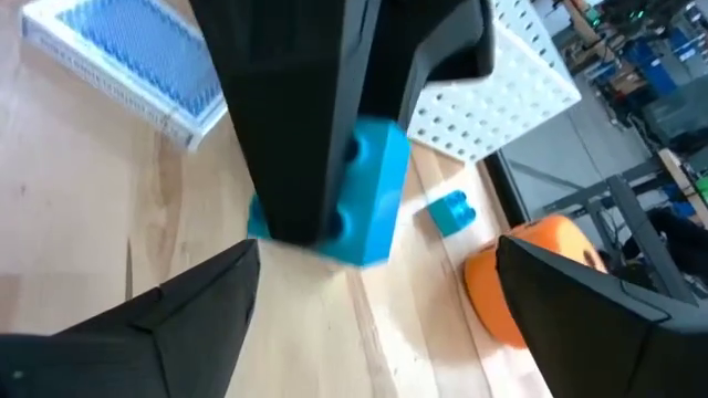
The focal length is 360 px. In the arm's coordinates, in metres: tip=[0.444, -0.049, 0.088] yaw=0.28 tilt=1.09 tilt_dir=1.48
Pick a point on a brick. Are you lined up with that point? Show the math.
Brick: at (371, 194)
Spot straight below the gripper: (257, 331)
Gap right in the image ~ -0.026 m, ignoring height (the point only appears right of the landing spot because of the viewpoint)
Gap up in the image ~ -0.002 m
Image right, in the arm's axes = (cos(yaw), sin(yaw)) = (cos(0.28), sin(0.28)) = (0.961, 0.276)
Image up, in the arm's axes = (-sin(yaw), cos(yaw)) = (-0.276, 0.961)
Move = gap right * image right + gap up * image up = -0.026 * (0.961, 0.276) + (-0.002) * (-0.276, 0.961) = (-0.024, -0.009) m
New position = tip + move = (0.444, -0.049) + (-0.024, -0.009) = (0.420, -0.058) m
Distance to move = sqrt((-0.024)**2 + (-0.009)**2) = 0.026 m
Lined up (within 0.02 m)? 0.026 >= 0.02, so no
